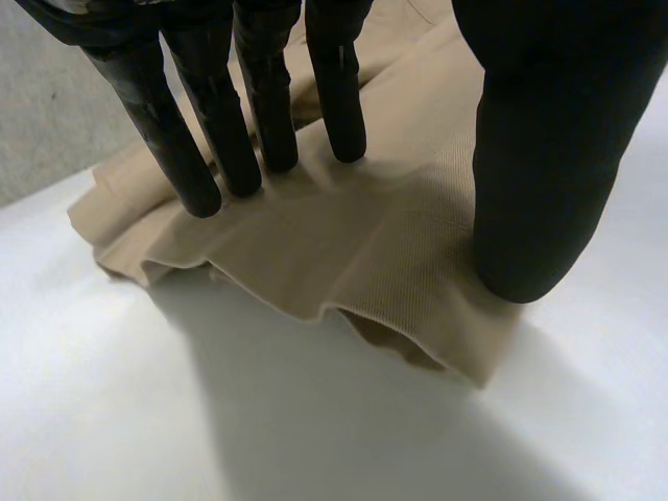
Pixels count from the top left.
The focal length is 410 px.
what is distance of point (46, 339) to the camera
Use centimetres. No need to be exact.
29 centimetres

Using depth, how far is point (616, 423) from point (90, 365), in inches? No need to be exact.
12 inches

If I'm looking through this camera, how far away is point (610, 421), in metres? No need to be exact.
0.19 metres

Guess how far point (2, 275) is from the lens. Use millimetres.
353 millimetres

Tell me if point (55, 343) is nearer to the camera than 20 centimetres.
nope

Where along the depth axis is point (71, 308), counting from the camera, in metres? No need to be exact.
0.30 metres

